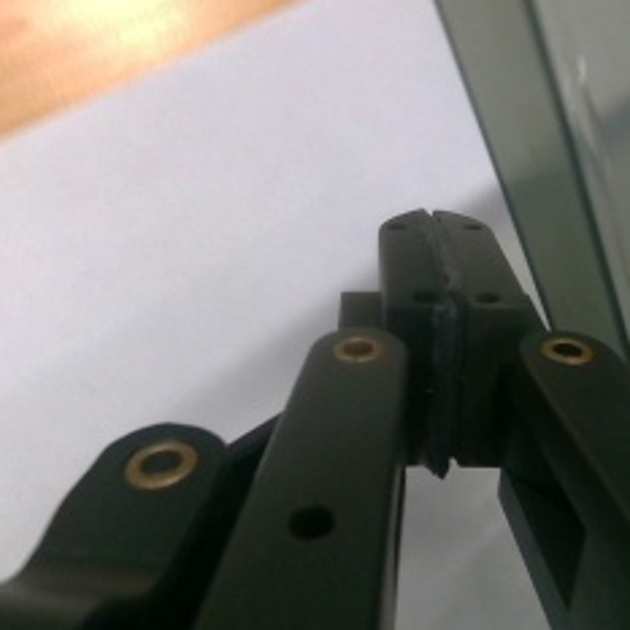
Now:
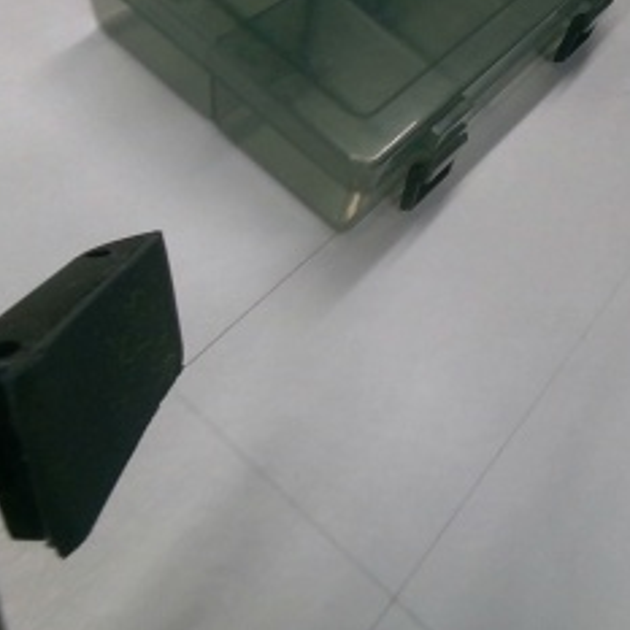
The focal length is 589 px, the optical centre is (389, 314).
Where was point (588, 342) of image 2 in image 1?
out of view
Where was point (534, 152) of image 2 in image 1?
out of view
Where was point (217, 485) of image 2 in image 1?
out of view
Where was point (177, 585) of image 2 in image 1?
out of view
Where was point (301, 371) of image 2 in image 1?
out of view
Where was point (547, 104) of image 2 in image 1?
out of view
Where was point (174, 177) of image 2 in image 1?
out of view
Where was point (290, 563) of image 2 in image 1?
out of view
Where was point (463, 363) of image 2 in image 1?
out of view
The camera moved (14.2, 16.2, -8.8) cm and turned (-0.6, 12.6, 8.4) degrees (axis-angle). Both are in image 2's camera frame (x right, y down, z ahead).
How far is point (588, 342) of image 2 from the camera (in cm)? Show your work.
In image 1: out of view, so can't triangulate
Estimated depth ~ 21.9 cm
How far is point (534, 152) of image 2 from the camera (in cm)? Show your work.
In image 1: out of view, so can't triangulate
Estimated depth ~ 24.8 cm
